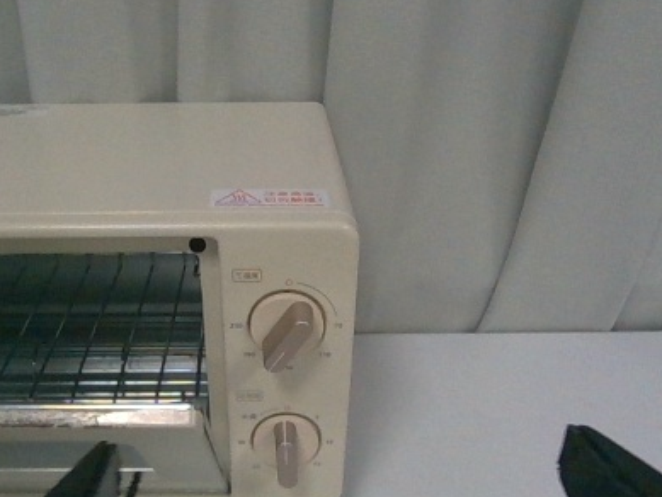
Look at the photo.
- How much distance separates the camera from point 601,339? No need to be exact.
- Roughly 0.60 meters.
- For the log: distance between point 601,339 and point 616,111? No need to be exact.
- Best guess: 0.21 meters.
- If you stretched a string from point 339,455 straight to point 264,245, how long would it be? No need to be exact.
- Around 0.13 meters.
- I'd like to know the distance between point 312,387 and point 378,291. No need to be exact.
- It's about 0.23 meters.
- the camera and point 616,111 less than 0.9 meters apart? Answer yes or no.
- Yes.
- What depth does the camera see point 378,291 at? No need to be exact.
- Its depth is about 0.56 meters.
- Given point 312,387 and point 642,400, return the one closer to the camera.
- That's point 312,387.
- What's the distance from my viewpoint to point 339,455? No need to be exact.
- 0.36 meters.
